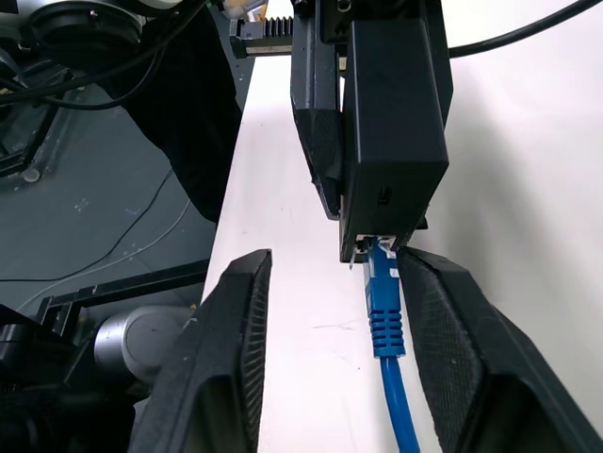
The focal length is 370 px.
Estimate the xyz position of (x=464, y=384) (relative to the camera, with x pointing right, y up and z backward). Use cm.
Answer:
(2.8, -2.6, -6.2)

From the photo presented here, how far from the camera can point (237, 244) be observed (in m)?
0.274

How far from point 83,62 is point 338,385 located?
0.826 ft

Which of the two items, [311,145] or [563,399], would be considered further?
[311,145]

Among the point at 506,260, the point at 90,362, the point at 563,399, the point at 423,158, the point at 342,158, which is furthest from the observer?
the point at 90,362

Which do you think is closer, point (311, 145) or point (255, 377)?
point (255, 377)

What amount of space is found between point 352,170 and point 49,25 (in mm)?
220

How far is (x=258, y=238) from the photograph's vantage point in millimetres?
273

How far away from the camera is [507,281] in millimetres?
205

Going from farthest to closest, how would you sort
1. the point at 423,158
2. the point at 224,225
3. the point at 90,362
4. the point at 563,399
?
the point at 90,362 → the point at 224,225 → the point at 423,158 → the point at 563,399

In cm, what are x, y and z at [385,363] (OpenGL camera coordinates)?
(2.3, -3.4, -9.5)

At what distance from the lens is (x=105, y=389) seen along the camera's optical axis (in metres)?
0.362

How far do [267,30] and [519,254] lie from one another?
0.180 meters

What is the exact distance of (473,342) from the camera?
0.061 metres

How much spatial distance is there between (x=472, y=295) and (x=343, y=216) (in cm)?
4.3

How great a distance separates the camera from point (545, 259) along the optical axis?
206mm

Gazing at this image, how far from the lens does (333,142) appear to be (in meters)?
0.101

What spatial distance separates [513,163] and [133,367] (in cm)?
37.8

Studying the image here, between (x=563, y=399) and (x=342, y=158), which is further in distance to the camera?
(x=342, y=158)

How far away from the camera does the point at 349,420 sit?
0.188 metres

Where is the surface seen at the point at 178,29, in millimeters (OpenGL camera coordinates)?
(-78, 131, -245)

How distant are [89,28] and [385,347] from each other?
0.232m

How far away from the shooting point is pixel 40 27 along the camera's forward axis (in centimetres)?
21.0
